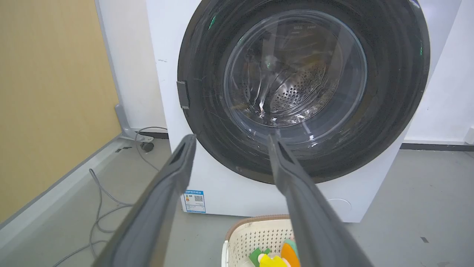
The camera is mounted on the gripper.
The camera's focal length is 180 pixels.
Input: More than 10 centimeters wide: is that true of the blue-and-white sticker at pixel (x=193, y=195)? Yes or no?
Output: No.
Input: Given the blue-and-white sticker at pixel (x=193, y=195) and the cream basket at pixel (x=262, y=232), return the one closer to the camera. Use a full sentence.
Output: Between the blue-and-white sticker at pixel (x=193, y=195) and the cream basket at pixel (x=262, y=232), the one more in the foreground is the cream basket.
